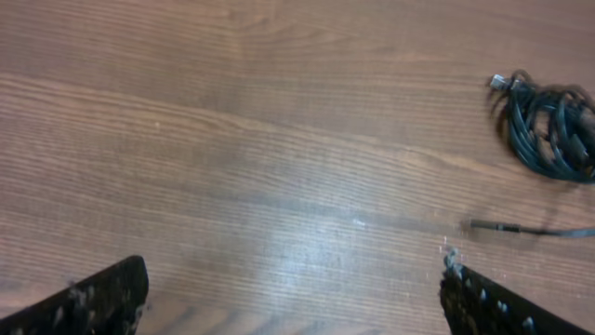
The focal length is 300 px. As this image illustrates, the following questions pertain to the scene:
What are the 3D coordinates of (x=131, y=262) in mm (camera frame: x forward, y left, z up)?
(87, 48, -27)

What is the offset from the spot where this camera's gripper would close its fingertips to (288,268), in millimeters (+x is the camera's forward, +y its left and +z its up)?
(143, 7, -45)

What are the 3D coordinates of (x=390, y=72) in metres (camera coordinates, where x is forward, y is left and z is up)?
(0.321, -0.097, 0.103)

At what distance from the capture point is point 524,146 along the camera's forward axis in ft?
0.968

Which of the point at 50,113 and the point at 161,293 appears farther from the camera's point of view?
the point at 50,113

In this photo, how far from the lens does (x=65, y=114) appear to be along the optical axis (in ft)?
0.832

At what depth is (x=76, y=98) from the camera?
0.260 metres

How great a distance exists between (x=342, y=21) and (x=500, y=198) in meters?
0.246

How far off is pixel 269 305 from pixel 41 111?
9.76 inches

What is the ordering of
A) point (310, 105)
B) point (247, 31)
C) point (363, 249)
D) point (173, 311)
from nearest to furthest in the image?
point (173, 311), point (363, 249), point (310, 105), point (247, 31)

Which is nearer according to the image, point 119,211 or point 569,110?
point 119,211

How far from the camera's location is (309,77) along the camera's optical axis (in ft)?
0.995

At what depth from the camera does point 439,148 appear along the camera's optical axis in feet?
0.974

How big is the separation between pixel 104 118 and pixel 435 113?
0.313 m

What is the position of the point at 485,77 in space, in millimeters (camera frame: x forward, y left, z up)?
(339, -212, 103)

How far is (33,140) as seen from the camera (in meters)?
0.243

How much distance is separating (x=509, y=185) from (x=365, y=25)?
22.6cm

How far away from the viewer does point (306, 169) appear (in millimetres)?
269

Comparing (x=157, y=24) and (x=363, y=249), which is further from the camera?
(x=157, y=24)

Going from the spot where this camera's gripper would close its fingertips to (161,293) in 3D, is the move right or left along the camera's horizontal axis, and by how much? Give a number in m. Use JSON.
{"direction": "left", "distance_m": 0.100}

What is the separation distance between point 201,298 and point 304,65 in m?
0.232

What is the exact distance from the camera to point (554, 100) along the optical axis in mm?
307

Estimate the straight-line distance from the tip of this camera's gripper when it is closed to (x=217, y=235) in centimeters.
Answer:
15.8

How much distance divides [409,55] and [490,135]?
0.121 m

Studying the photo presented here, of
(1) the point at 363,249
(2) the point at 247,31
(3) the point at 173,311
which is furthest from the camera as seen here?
(2) the point at 247,31

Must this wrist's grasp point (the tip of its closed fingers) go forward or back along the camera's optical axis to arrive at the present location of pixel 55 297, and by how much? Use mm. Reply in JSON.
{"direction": "back", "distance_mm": 30}

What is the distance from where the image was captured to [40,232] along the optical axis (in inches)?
8.69
